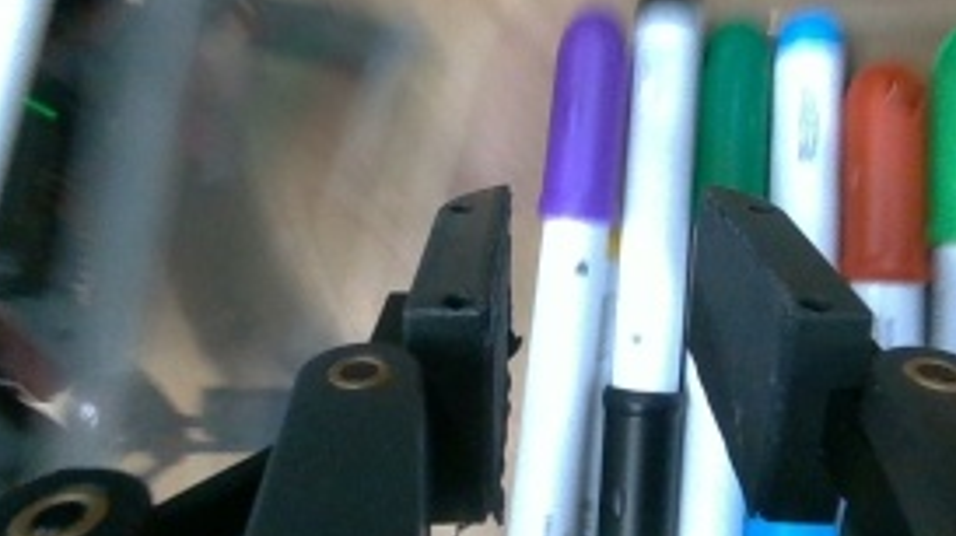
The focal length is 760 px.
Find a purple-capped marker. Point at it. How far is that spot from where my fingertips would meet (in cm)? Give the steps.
Where the fingertips would meet: at (587, 264), depth ≈ 11.2 cm
Purple-capped marker: at (576, 201), depth ≈ 16.0 cm
Forward = object depth − fingertip depth = 16.0 − 11.2 = 4.8 cm
Right of the fingertips ≈ 0.1 cm
Down from the fingertips ≈ -1.0 cm
Straight-line distance = √(forward² + right² + down²) = √(4.8² + 0.1² + (-1.0)²) = 4.9 cm
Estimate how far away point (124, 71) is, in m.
0.178
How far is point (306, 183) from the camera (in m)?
0.229
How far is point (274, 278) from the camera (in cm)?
22.8
